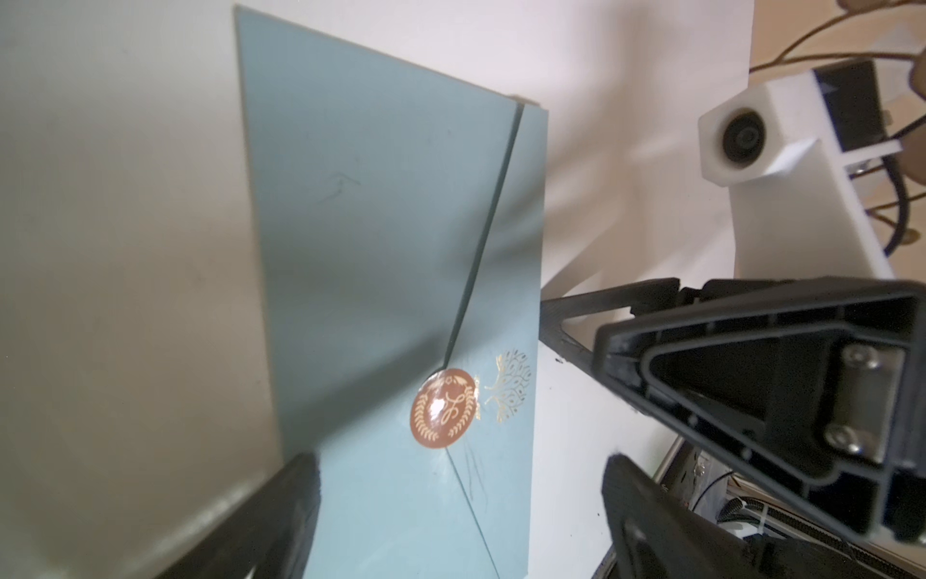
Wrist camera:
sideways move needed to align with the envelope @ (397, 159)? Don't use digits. left by two centimetres
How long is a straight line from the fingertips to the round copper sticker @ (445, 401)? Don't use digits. three centimetres
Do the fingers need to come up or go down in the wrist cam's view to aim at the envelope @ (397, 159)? up
